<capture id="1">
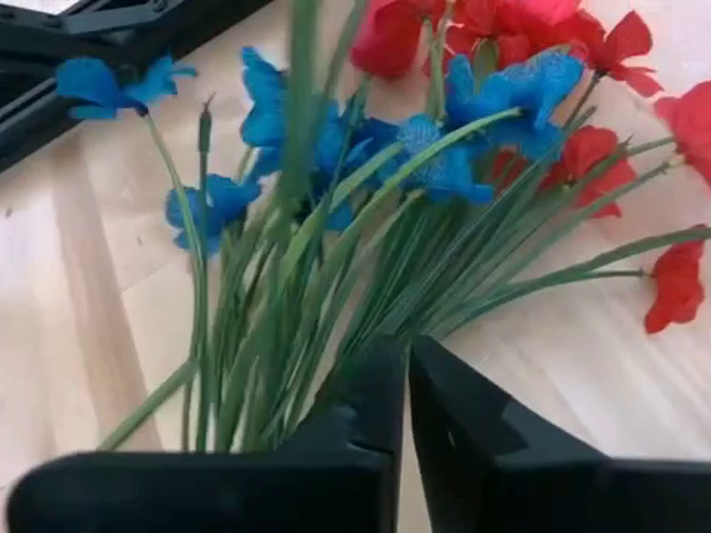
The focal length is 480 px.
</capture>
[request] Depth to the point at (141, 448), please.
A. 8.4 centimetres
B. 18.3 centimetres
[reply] B
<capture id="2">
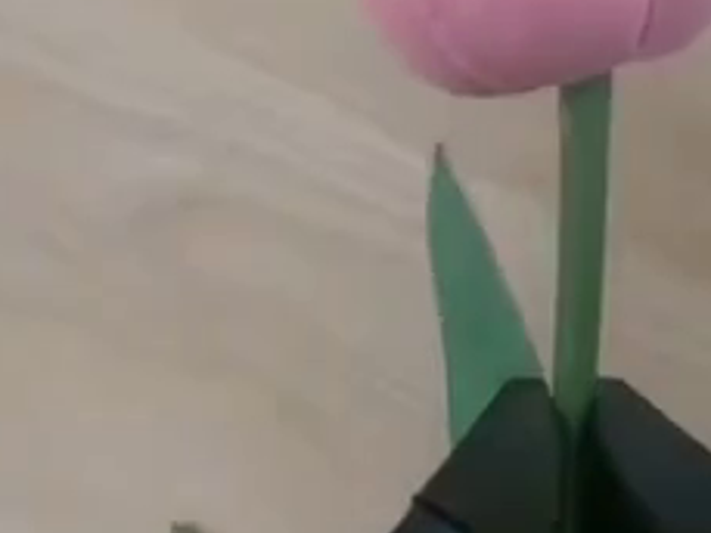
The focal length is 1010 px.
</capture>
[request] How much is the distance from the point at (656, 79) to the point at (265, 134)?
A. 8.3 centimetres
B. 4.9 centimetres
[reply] A
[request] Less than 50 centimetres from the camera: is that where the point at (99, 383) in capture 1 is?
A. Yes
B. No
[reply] A
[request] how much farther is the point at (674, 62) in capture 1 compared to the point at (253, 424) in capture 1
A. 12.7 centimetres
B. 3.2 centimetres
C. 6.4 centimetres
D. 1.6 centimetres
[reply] B
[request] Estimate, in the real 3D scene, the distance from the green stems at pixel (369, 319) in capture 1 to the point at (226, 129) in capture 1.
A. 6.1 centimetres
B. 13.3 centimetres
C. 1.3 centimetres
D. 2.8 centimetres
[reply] B
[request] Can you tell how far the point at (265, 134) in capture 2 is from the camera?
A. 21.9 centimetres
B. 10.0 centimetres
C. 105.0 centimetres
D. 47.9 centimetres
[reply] A
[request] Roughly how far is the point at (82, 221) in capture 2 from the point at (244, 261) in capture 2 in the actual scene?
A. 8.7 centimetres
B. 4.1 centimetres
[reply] B
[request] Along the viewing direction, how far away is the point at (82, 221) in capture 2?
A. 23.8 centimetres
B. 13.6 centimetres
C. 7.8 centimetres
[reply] A
